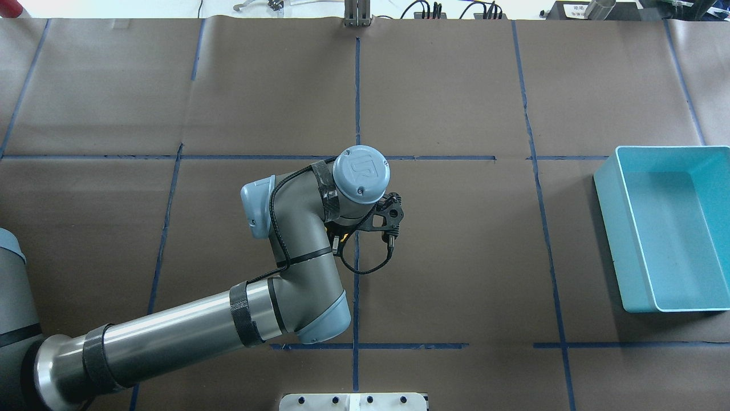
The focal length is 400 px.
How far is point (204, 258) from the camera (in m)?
0.816
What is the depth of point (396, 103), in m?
0.951
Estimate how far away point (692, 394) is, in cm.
73.4
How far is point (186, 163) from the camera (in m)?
0.891
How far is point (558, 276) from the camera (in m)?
0.805
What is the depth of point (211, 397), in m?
0.721
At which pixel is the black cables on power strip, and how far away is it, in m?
(495, 12), 1.132 m
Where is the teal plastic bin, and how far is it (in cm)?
(665, 209), 85.5 cm
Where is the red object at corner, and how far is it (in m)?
(8, 8), 1.141 m
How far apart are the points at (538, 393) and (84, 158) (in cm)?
105.9
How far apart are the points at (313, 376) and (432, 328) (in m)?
0.239
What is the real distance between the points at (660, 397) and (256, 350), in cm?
75.4
